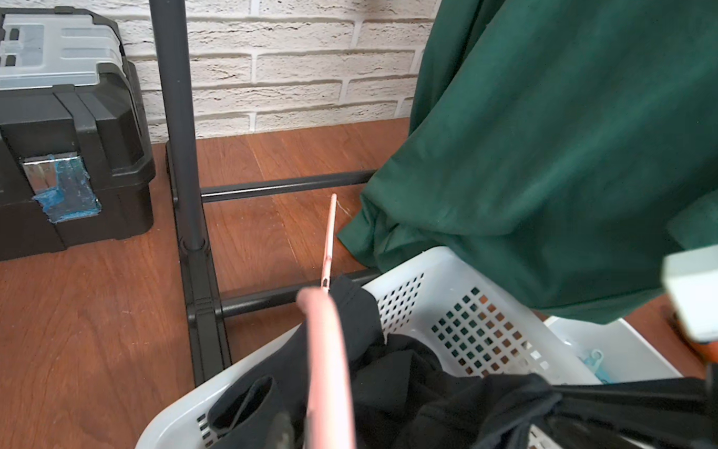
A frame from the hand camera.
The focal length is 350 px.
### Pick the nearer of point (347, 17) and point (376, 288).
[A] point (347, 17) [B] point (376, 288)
B

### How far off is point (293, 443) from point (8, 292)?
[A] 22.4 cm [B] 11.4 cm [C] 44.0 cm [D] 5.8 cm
C

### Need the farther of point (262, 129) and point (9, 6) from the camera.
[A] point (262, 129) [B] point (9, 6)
A

